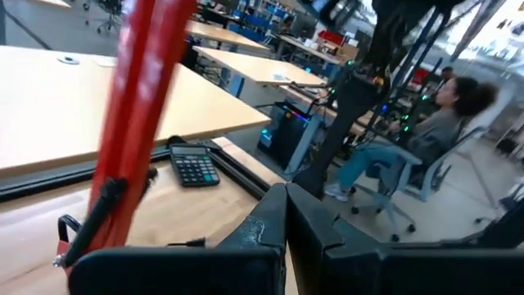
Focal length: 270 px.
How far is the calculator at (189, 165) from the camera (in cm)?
79.0
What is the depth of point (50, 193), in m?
0.530
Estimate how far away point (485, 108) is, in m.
1.953
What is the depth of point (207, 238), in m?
0.587
